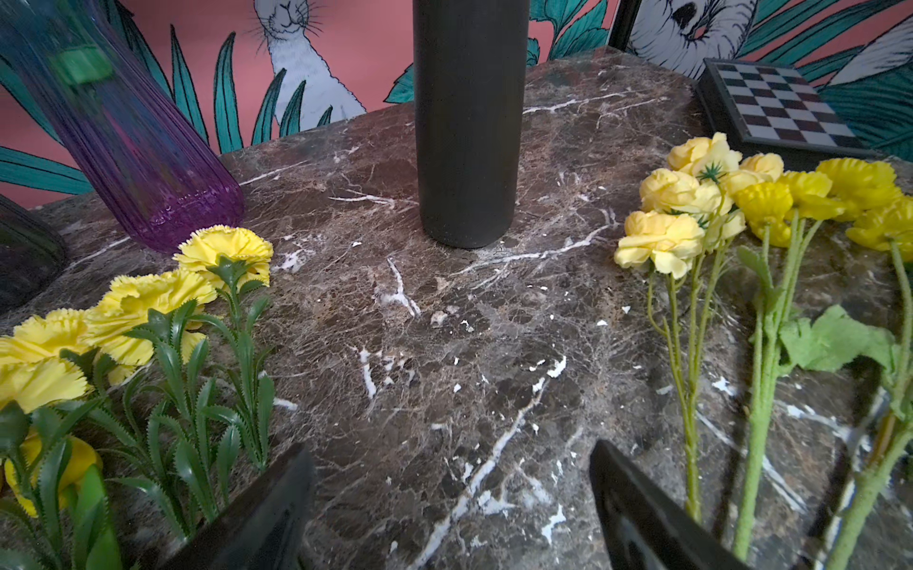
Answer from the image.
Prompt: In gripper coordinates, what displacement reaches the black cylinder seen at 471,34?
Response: You'd move 14 mm to the right, 124 mm up and 176 mm forward.

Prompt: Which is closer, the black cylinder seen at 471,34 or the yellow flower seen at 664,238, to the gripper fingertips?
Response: The black cylinder is nearest.

